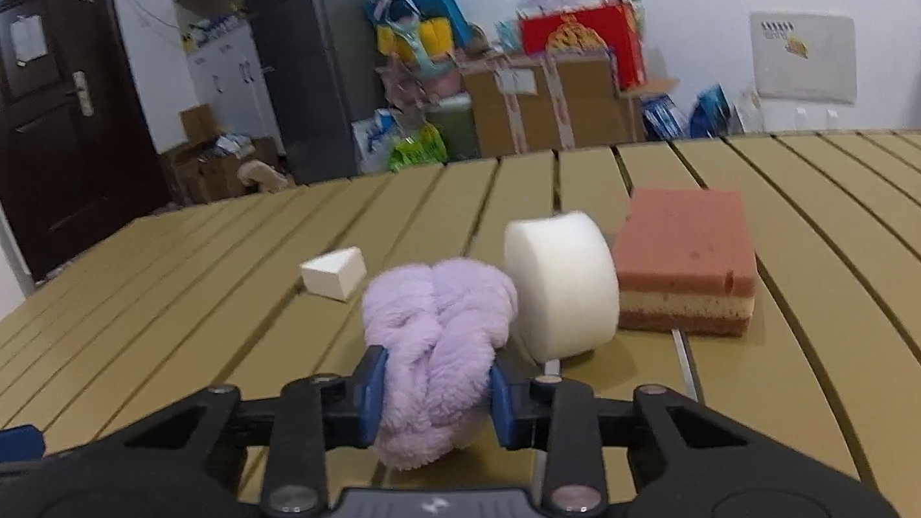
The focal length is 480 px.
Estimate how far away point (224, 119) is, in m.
3.066
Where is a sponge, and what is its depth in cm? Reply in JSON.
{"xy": [685, 259], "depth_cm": 19.4}
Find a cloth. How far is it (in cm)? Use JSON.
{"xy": [436, 334], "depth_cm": 13.1}
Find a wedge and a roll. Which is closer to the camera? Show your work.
Wedge: at (333, 272), depth ≈ 30.4 cm
Roll: at (562, 282), depth ≈ 17.6 cm
Comparison: 17.6 < 30.4
Answer: roll
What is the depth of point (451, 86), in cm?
200.0
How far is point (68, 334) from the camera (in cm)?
34.2
